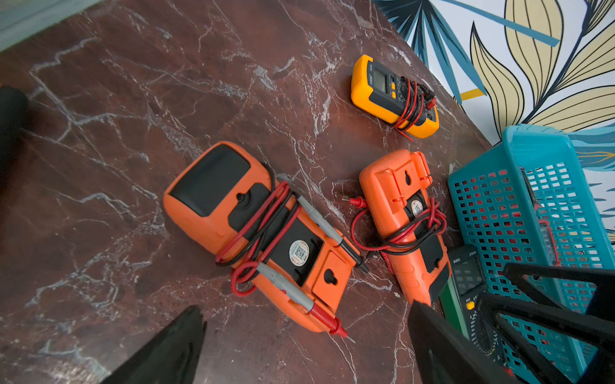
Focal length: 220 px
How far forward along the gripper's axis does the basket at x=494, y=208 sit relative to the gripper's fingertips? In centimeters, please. About 19.5 cm along the axis.
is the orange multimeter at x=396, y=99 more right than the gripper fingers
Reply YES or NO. YES
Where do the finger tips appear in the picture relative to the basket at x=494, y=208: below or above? The finger tips appear below the basket at x=494, y=208 in the picture.
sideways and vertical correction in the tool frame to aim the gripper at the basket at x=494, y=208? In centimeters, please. To line the gripper up with the basket at x=494, y=208 in its own frame, it should move 26.1 cm to the right and 6.9 cm down.
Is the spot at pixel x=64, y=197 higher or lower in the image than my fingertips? The spot at pixel x=64, y=197 is higher in the image.
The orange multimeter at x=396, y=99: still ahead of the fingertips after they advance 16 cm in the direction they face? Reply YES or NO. YES
